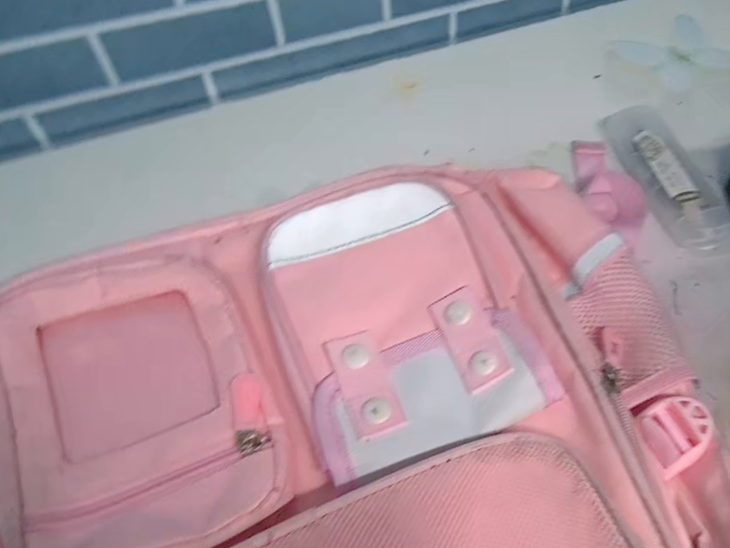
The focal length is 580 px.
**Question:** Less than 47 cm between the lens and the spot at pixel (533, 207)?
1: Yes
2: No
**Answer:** 1

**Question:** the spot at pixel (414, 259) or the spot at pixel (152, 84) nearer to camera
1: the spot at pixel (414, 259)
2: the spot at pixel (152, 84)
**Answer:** 1

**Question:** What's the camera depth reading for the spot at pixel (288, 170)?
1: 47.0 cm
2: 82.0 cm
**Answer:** 1

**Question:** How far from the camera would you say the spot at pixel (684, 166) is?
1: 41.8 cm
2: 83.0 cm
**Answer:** 1

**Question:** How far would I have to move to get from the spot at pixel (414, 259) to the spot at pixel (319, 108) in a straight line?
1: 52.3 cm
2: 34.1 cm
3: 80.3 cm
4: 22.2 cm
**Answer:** 4

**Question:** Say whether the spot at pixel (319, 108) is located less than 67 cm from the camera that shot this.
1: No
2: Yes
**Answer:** 2

